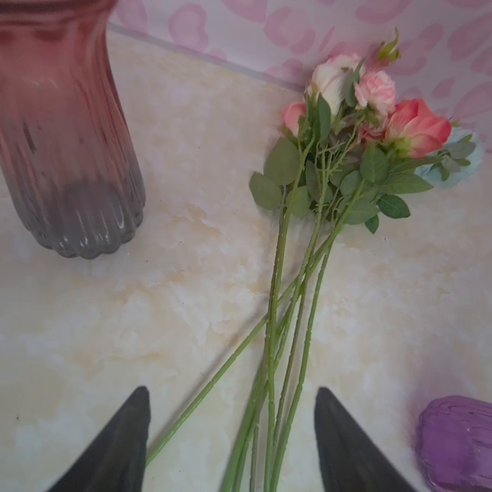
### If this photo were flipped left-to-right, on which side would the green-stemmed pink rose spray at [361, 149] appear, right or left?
left

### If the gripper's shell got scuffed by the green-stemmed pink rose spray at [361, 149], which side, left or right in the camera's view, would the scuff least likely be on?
left

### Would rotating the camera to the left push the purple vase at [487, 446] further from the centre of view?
yes

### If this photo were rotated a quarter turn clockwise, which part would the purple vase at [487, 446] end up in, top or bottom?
bottom

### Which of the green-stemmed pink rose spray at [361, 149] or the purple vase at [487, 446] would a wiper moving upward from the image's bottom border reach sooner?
the purple vase

